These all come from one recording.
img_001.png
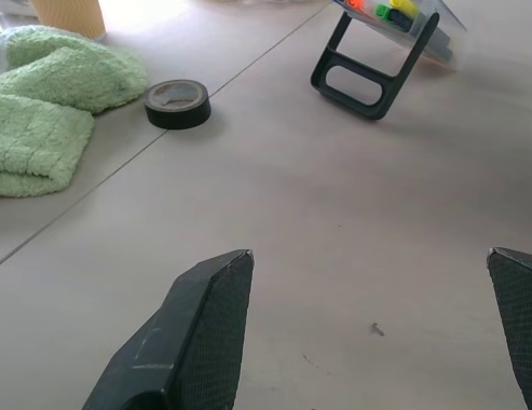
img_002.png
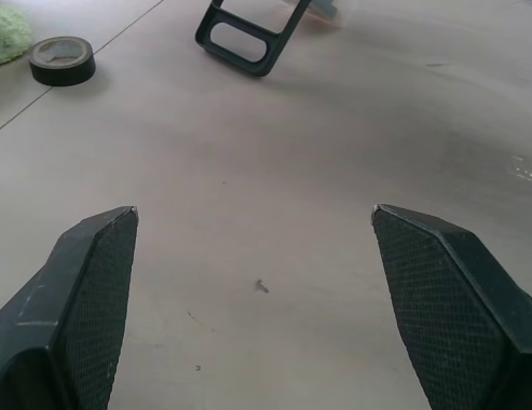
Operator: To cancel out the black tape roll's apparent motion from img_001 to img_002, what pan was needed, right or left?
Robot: left
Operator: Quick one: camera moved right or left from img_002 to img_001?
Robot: left
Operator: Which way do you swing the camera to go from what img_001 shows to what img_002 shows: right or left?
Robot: right
